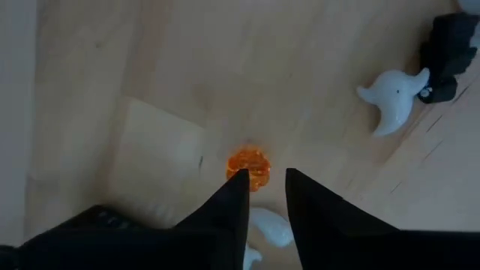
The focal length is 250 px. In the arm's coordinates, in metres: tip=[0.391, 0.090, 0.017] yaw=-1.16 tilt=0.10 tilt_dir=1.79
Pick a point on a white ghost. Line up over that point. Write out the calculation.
White ghost: at (391, 94)
Where the gripper would land: (265, 157)
Error right in the picture ≈ 0.054 m
Error up in the picture ≈ 0.036 m
Picture right, in the arm's axes = (cos(yaw), sin(yaw)) = (cos(-1.16), sin(-1.16)) = (0.399, -0.917)
Picture up, in the arm's axes = (-sin(yaw), cos(yaw)) = (0.917, 0.399)
Move = error right * picture right + error up * picture up = 0.054 * (0.399, -0.917) + 0.036 * (0.917, 0.399) = (0.055, -0.035) m
Target = tip + move = (0.391, 0.090) + (0.055, -0.035) = (0.446, 0.055) m
Length of the move = sqrt(0.055^2 + (-0.035)^2) = 0.065 m
Lined up already (within 0.02 m)? 0.065 >= 0.02, so no
